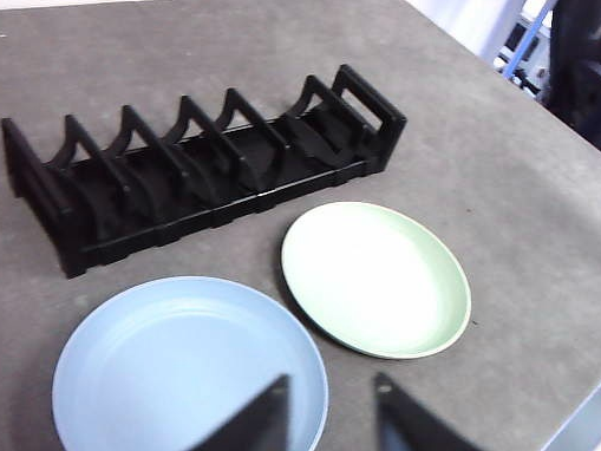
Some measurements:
> Which side edge of the image is the black plate rack at (112, 204) close to, right or left?
A. left
B. right
A.
> If you covered the half of the photo that doesn't show the part of the blue plate at (177, 352), which half would stay visible, right or left?
A. right
B. left
B.
